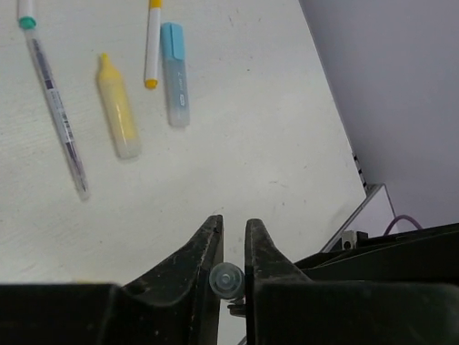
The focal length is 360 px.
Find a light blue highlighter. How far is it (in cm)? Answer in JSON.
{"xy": [175, 76], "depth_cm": 39.9}
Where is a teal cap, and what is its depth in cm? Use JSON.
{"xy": [27, 23], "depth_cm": 30.3}
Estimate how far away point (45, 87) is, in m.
0.312
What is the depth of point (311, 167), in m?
0.582
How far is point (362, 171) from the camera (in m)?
0.741
